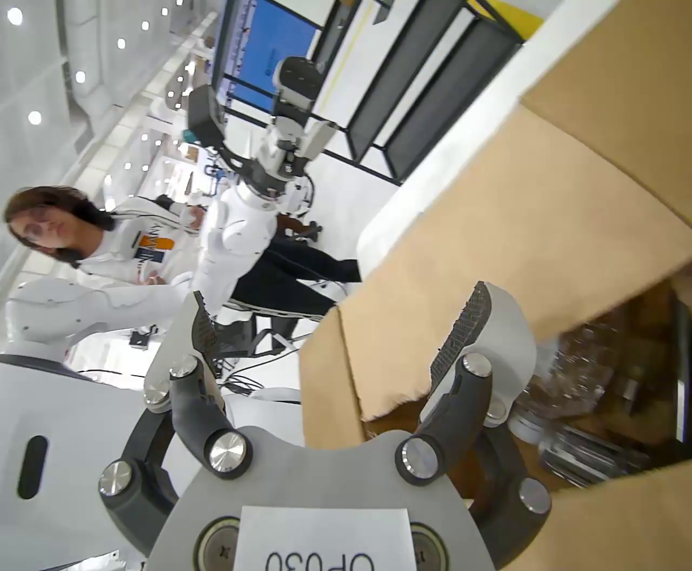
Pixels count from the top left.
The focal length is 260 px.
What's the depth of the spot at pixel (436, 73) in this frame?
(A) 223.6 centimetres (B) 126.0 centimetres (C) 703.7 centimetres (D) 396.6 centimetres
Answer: B
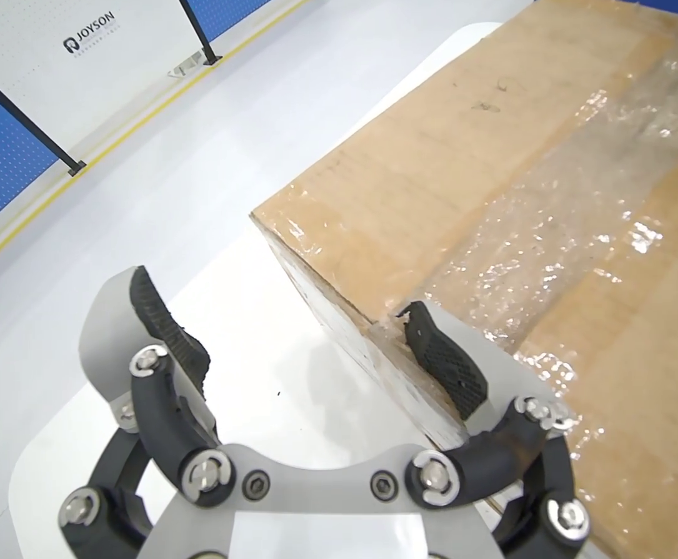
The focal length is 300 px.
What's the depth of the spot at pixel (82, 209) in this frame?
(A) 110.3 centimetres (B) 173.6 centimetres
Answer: B
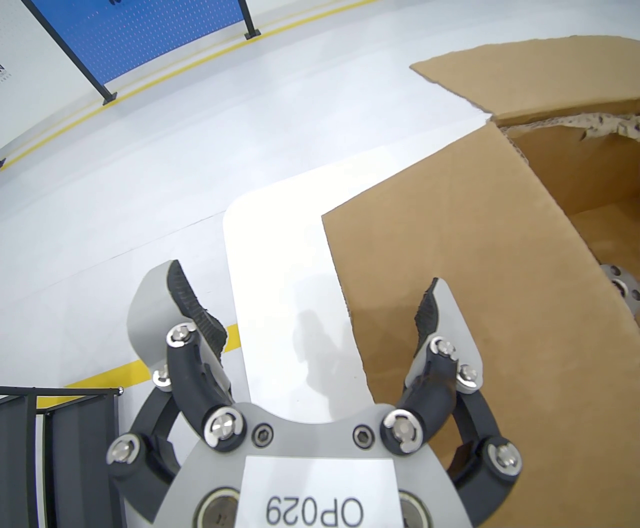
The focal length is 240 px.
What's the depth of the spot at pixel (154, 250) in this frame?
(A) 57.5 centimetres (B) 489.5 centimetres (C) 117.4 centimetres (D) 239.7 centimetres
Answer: C
